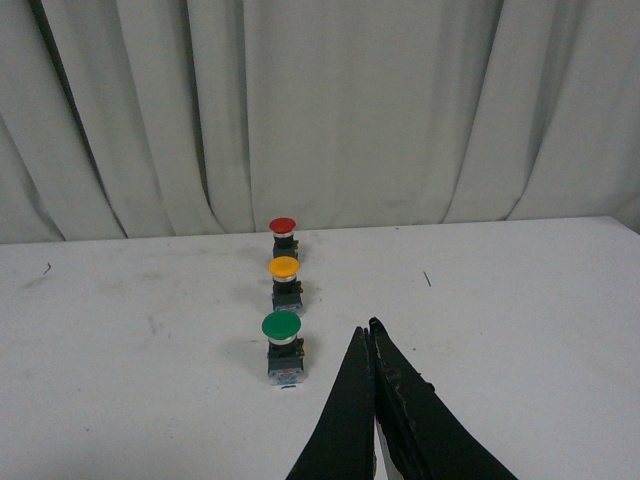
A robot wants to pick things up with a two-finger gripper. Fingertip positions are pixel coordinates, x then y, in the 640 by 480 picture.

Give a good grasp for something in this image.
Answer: [[254, 348], [312, 342]]

